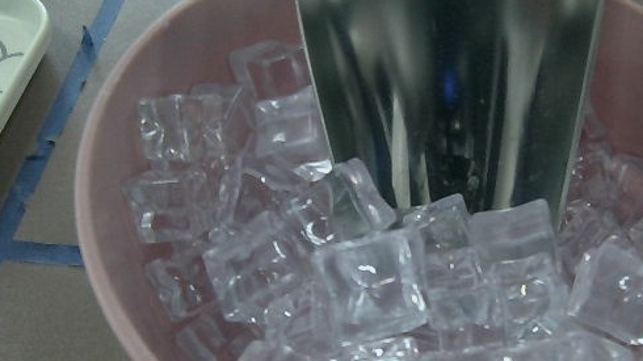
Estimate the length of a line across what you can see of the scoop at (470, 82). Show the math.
Actual size: about 8.7 cm
Opposite edges: (314, 82), (587, 82)
Apparent size = 587 - 314 = 273 px
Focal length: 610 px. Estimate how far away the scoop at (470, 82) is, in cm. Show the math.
Depth = focal length * actual size / apparent size = 610 * 8.7 / 273 = 19.4 cm
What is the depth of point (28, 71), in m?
0.289
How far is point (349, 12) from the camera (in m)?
0.184
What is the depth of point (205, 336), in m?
0.169
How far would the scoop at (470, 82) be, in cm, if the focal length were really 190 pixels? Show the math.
Depth = focal length * actual size / apparent size = 190 * 8.7 / 273 = 6.1 cm
